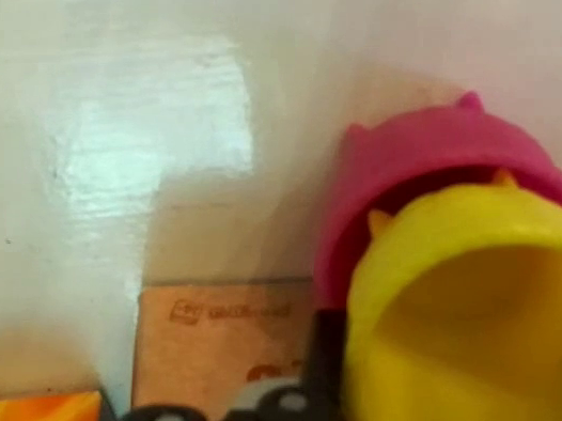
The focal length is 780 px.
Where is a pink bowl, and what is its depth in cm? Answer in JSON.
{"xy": [441, 141], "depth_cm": 15.8}
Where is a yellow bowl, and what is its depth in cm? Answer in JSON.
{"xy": [489, 330], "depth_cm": 17.5}
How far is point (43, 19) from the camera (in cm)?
15.6
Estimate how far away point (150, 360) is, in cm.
19.2
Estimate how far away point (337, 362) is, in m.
0.139
